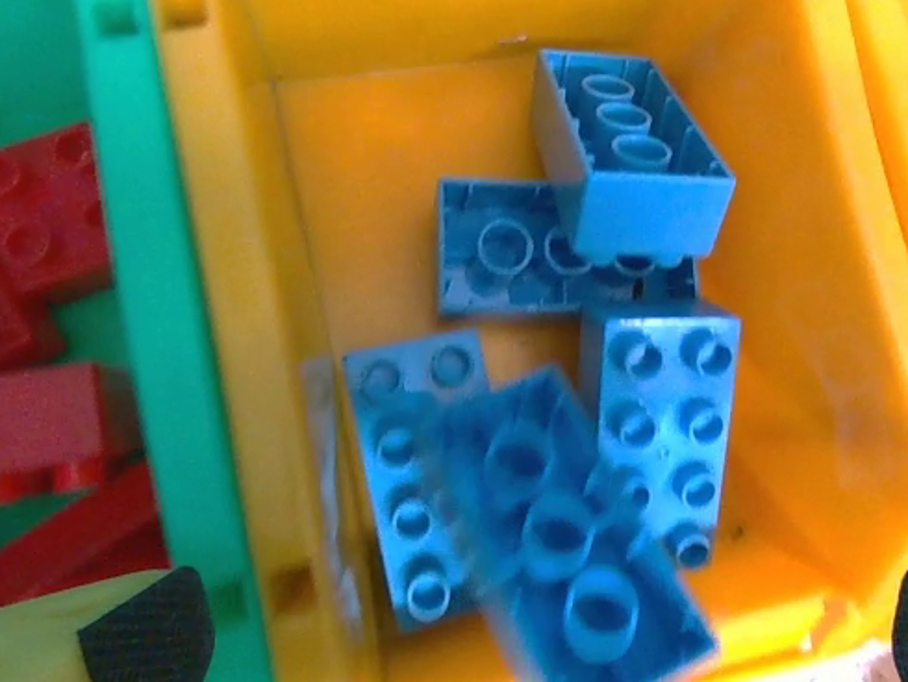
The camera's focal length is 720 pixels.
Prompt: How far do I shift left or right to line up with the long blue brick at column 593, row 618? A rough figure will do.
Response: Right by 7 mm.

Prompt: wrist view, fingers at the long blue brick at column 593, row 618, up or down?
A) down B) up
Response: A) down

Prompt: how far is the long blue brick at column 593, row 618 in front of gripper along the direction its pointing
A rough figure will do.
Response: 16 mm.

